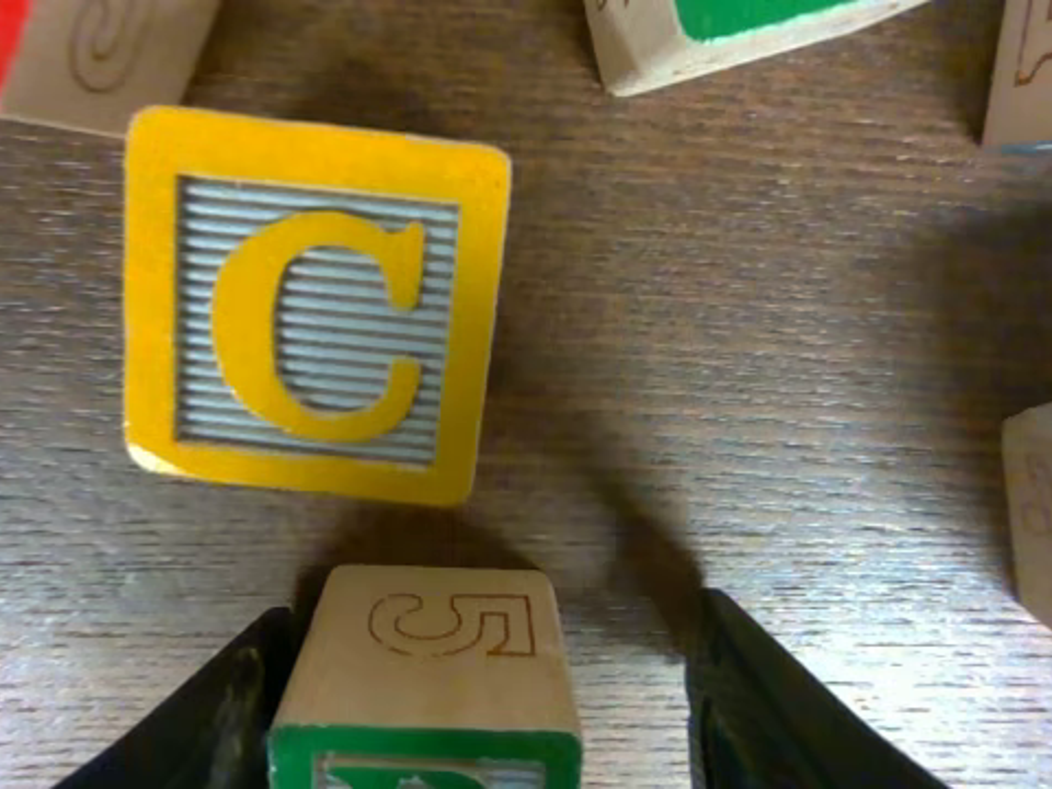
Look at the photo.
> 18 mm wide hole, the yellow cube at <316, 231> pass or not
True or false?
False
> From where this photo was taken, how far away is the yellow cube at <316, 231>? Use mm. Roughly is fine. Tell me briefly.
Measured from the camera, the yellow cube at <316, 231> is 59 mm away.
